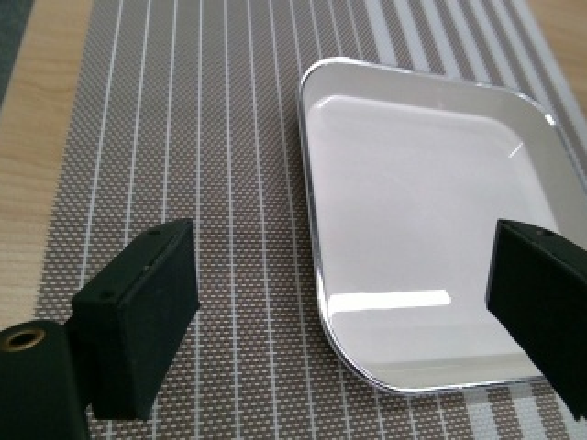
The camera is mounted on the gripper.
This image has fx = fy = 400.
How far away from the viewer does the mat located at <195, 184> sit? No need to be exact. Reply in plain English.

The photo places the mat located at <195, 184> at a depth of 6 inches.

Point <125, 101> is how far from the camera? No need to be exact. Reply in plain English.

The camera sees point <125, 101> at a depth of 7 inches.

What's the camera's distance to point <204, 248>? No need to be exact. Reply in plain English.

From the viewpoint of this photo, point <204, 248> is 6 inches away.

